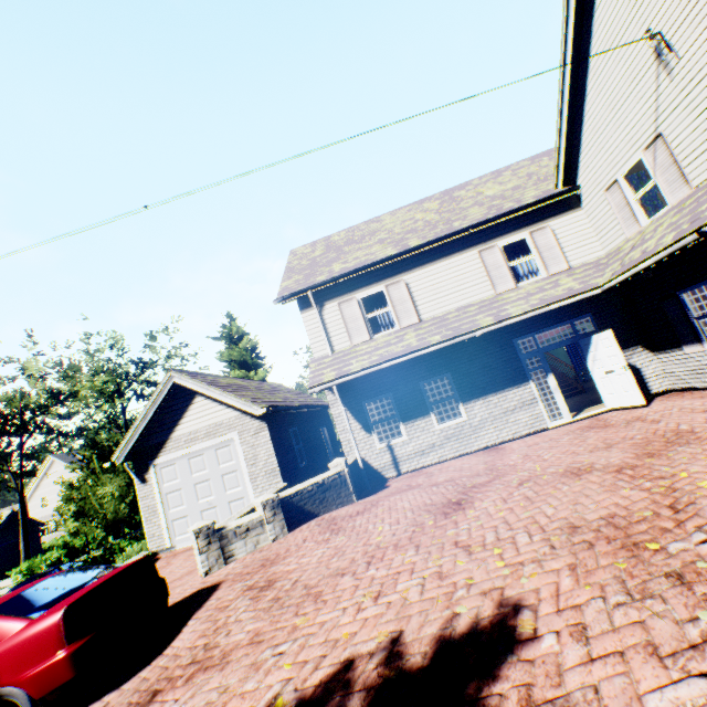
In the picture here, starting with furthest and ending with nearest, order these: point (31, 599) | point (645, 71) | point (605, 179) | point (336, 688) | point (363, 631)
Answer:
point (605, 179), point (645, 71), point (31, 599), point (363, 631), point (336, 688)

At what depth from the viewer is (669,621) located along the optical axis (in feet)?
7.72

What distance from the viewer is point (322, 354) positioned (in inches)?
483

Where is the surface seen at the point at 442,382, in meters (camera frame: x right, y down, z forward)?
(3.00, 0.99, 11.95)

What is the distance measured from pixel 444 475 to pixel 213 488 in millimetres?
7983

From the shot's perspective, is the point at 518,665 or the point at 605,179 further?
the point at 605,179

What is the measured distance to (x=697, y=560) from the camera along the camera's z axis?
2816 millimetres

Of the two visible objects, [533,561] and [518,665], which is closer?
[518,665]

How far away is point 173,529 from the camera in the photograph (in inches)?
483

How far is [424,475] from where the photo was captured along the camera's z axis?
999 centimetres

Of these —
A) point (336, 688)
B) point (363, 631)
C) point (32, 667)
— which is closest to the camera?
point (336, 688)

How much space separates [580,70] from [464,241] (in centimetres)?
522

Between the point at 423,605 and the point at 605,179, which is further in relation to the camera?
the point at 605,179

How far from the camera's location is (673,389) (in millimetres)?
10977

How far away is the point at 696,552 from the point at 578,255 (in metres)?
10.8

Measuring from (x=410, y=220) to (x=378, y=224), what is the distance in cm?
192

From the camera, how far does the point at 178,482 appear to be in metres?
12.5

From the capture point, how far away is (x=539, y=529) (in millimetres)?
4160

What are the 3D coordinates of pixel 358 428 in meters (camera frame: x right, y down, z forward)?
(0.17, 2.48, 11.75)

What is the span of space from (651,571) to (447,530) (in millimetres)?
2512

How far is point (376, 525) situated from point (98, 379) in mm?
31373

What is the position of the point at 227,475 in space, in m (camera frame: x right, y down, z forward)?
(-4.38, 4.23, 12.24)

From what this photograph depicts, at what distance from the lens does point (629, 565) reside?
119 inches
